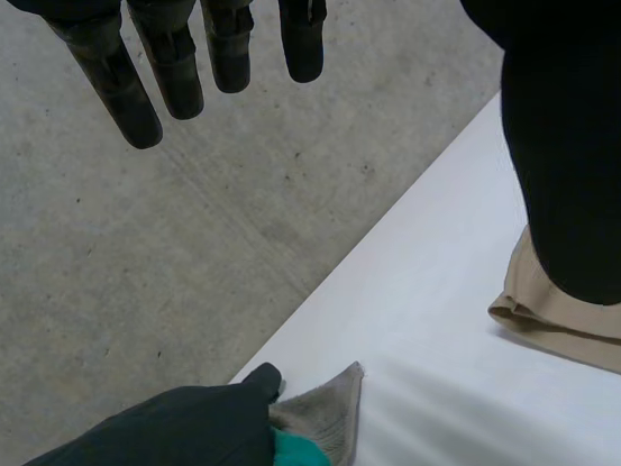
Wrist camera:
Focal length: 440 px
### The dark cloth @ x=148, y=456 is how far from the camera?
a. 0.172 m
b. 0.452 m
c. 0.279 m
c.

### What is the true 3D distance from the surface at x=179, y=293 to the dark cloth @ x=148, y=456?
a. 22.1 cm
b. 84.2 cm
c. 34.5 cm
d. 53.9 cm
c.

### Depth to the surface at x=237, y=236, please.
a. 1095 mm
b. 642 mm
b.

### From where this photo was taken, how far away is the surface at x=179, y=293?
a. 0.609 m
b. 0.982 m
a.

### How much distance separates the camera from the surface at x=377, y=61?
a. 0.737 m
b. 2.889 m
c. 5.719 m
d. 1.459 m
a.

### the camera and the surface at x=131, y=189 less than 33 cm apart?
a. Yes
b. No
b.

